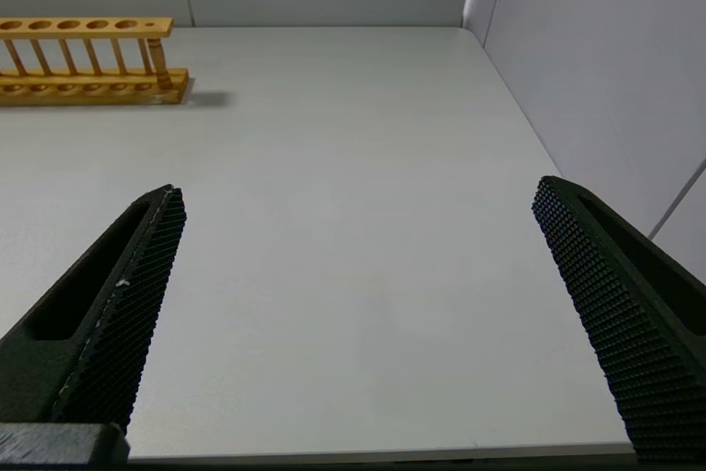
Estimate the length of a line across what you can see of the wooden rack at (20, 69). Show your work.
Actual span ≈ 9.3 cm
Edges: (20, 18), (21, 105)
Span in pixels = √((21 − 20)² + (105 − 18)²) = 87 px
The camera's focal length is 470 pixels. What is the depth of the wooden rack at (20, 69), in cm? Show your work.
Depth = focal length × actual span ÷ span in pixels = 470 × 9.3 ÷ 87 = 50.2 cm
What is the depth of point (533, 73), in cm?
55.8
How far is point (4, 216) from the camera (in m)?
0.366
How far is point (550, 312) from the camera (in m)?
0.345
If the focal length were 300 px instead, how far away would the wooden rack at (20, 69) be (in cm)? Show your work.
Depth = focal length × actual span ÷ span in pixels = 300 × 9.3 ÷ 87 = 32.1 cm
